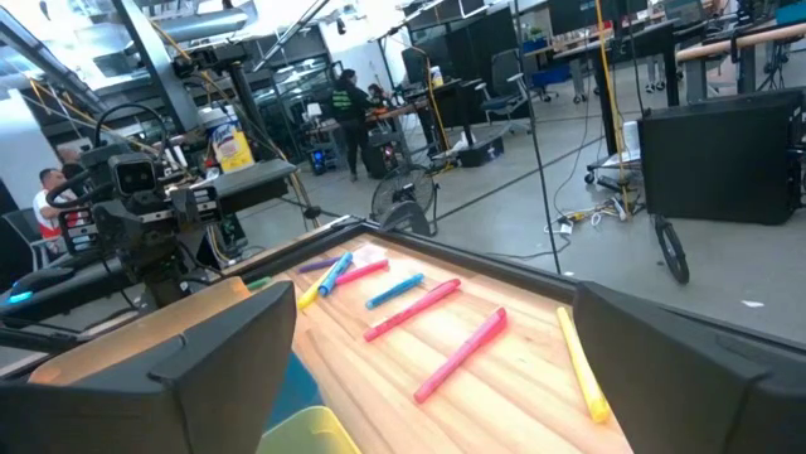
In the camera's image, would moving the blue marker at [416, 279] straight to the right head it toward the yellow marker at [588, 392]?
Yes

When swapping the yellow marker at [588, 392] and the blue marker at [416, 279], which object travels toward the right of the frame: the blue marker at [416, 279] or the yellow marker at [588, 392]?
The blue marker

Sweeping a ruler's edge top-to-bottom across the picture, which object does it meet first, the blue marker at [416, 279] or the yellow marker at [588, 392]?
The blue marker

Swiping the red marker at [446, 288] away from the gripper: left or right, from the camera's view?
Right

